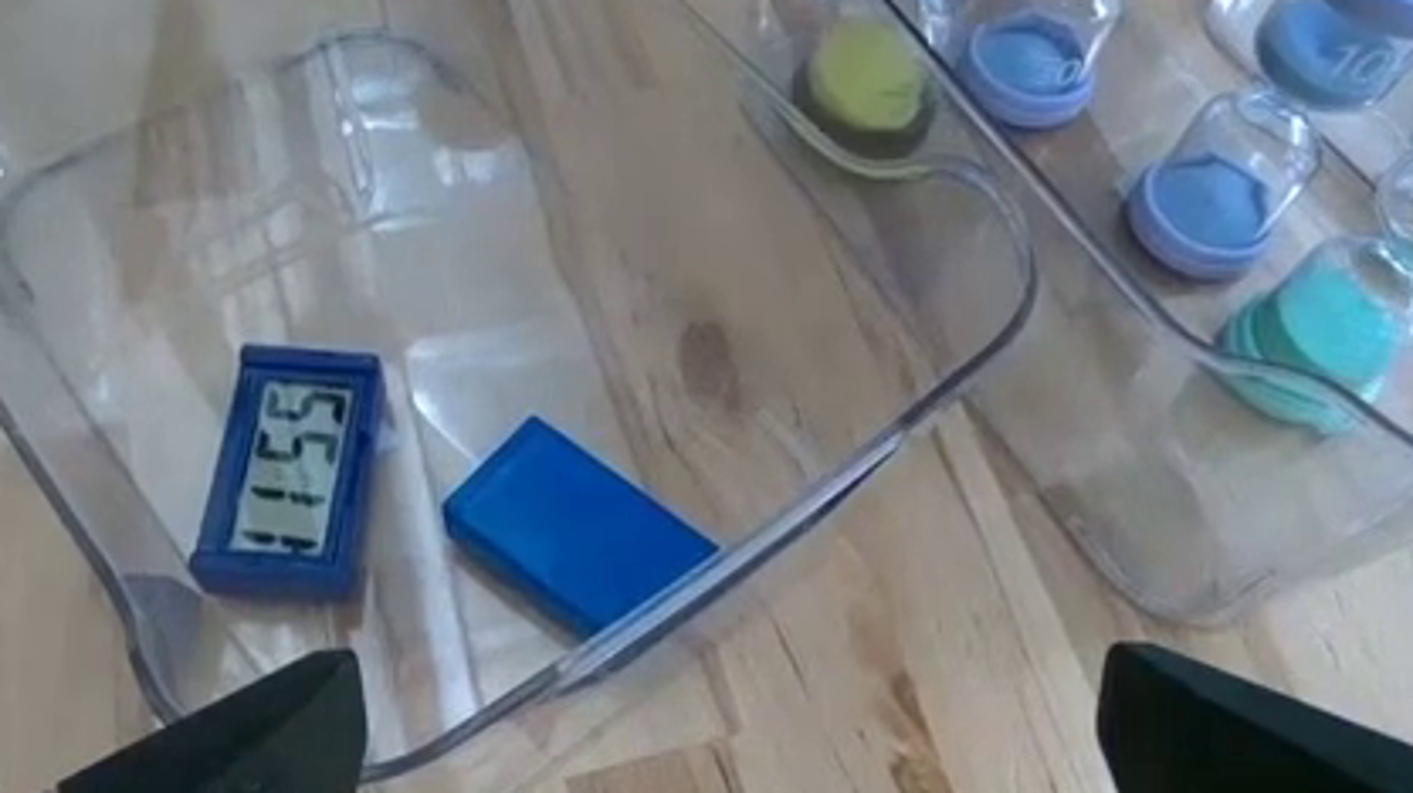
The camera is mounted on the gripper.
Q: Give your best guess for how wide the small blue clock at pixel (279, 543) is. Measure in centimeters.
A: around 3.5 cm
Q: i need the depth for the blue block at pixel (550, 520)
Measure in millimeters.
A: around 259 mm
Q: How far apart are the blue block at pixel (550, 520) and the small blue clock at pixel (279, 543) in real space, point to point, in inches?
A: around 2.5 in
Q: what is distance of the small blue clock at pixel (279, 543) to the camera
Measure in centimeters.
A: around 25.3 cm
